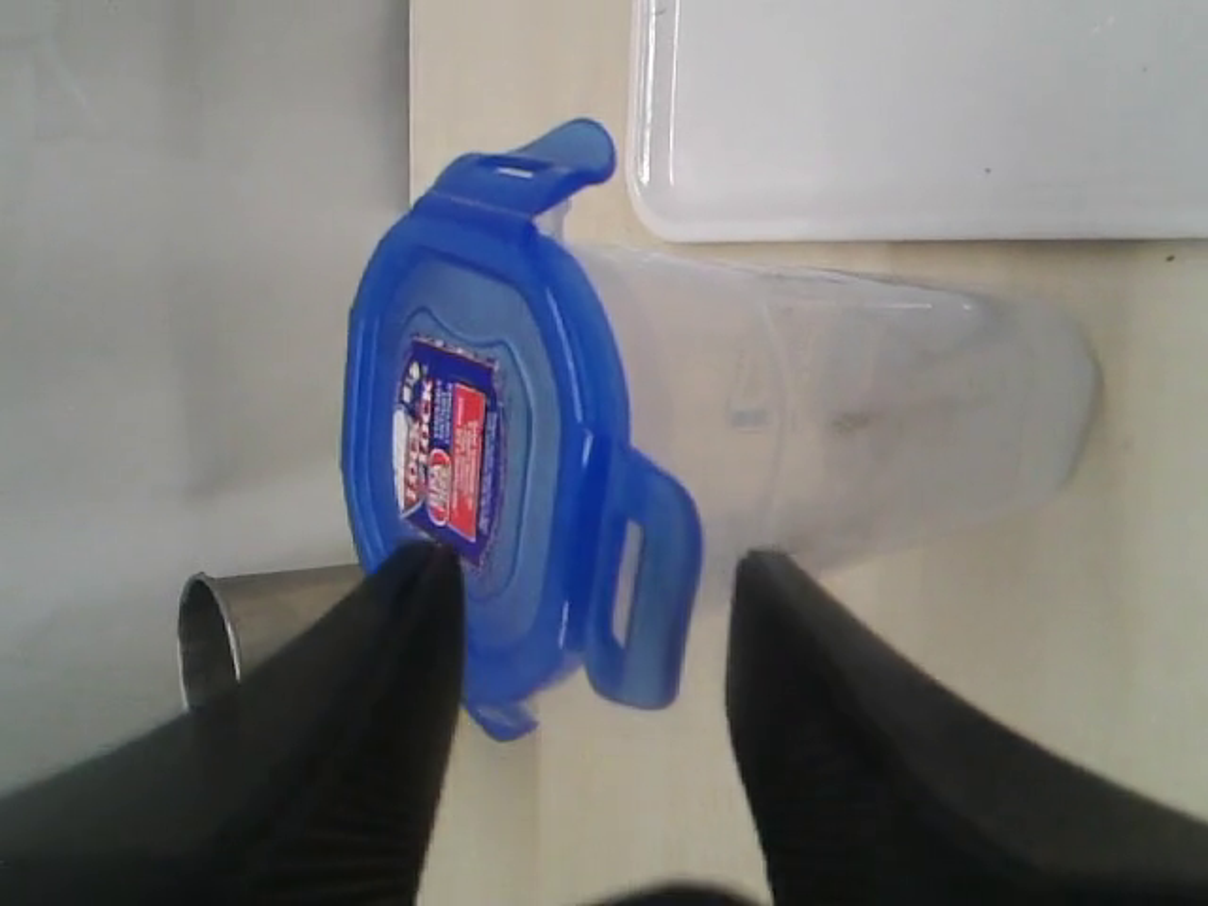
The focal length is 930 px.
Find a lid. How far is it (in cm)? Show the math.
Location: (487, 448)
Opposite edges: (444, 172), (560, 676)
Apparent span = √((560 − 444)² + (676 − 172)²) = 517 px
Physical span ≈ 8.4 cm
Depth = focal length × physical span / apparent span = 930 × 8.4 / 517 = 15.1 cm
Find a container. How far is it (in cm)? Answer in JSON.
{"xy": [597, 419], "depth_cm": 12.5}
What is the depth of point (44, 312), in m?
0.44
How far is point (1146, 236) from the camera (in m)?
0.23
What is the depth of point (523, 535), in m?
0.14
